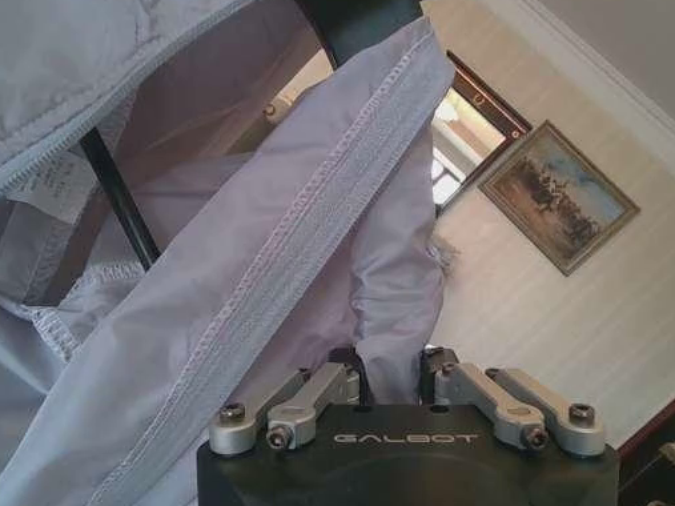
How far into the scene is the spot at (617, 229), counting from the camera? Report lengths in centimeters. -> Somewhere near 320.9 cm.
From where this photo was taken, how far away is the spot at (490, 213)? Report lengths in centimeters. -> It's about 339.1 cm away.
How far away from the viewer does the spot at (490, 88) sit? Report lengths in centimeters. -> Looks like 336.1 cm.
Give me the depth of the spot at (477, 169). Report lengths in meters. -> I'd estimate 3.376 m.
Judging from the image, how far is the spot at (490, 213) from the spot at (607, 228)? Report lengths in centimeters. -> That's roughly 73.7 cm.
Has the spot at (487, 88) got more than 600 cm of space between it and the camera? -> no
